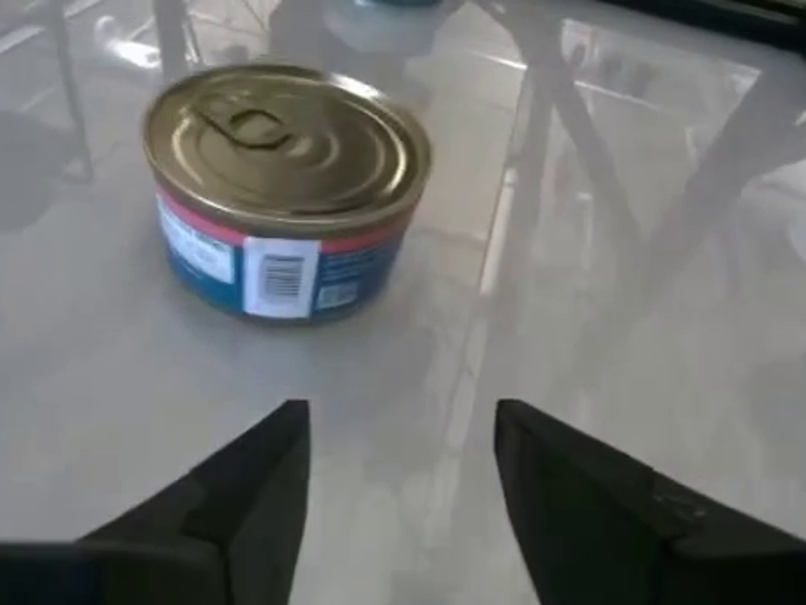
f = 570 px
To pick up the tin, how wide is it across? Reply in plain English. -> 7.3 cm or so.
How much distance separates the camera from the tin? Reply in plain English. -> About 15.5 cm from the camera.
